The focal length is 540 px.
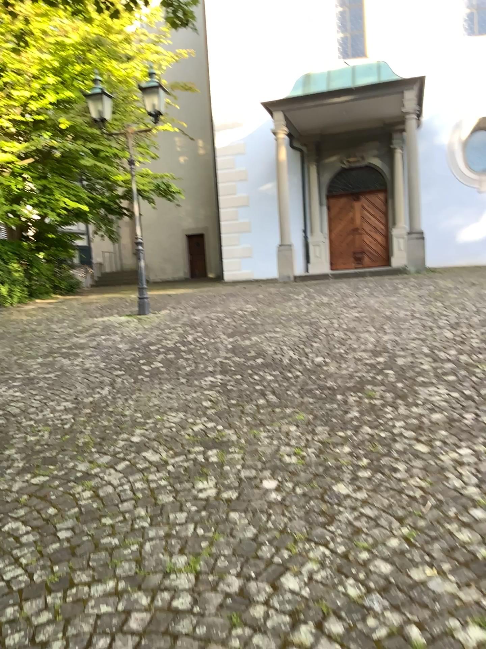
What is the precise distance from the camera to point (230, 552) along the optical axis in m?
2.02

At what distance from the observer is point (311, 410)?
11.3 feet

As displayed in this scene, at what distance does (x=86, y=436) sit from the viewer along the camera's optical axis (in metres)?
3.43

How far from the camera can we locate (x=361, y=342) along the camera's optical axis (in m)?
4.90

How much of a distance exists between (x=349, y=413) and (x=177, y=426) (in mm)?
1091

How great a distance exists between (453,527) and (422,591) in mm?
406

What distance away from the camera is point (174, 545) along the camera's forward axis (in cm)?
211

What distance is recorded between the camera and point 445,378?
3748 millimetres

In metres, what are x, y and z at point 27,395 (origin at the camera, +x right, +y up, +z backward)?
(-1.76, -0.64, -4.43)

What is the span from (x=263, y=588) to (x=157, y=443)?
151 cm

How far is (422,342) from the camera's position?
15.2ft

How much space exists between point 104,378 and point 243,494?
2728 millimetres

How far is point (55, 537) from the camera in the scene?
2256 millimetres

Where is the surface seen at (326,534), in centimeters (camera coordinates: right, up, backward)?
(32, -83, -206)

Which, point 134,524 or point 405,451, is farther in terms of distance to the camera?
point 405,451

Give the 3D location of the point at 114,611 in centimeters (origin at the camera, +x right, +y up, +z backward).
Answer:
(-42, -95, -175)

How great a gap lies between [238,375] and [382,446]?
181cm

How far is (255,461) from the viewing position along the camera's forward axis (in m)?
2.79

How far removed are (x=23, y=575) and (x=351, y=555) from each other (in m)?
1.22
